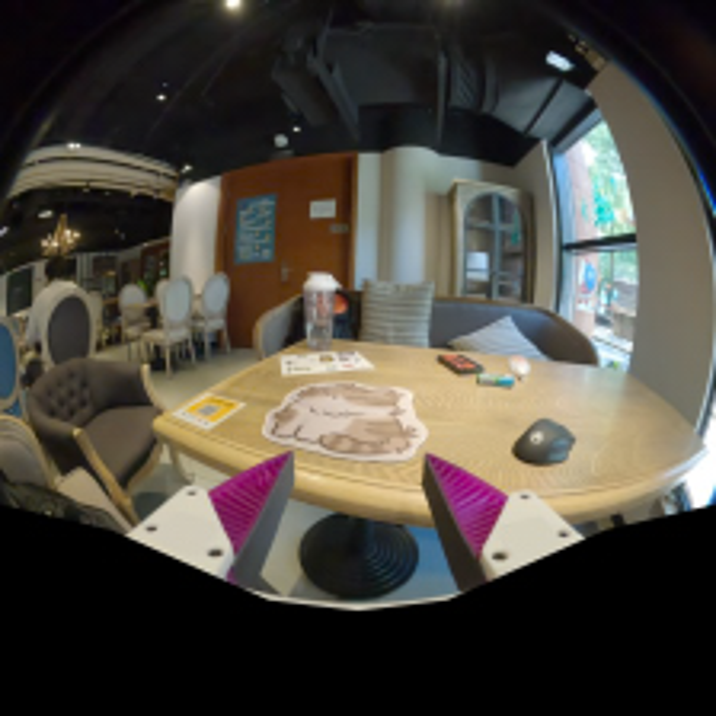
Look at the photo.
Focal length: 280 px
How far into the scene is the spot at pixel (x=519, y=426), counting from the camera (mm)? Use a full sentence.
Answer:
The spot at pixel (x=519, y=426) has a depth from the camera of 395 mm.
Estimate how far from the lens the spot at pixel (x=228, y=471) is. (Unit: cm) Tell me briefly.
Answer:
The spot at pixel (x=228, y=471) sits 32.3 cm from the camera.
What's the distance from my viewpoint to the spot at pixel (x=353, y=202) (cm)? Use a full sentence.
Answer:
The spot at pixel (x=353, y=202) is at a depth of 278.3 cm.
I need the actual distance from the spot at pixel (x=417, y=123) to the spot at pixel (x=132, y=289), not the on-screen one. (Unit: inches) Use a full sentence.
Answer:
The distance separating the spot at pixel (x=417, y=123) and the spot at pixel (x=132, y=289) is roughly 155.0 in.
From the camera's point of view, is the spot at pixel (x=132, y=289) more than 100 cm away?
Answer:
Yes
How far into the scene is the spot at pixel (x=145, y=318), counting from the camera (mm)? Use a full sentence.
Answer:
The camera sees the spot at pixel (x=145, y=318) at a depth of 2826 mm.
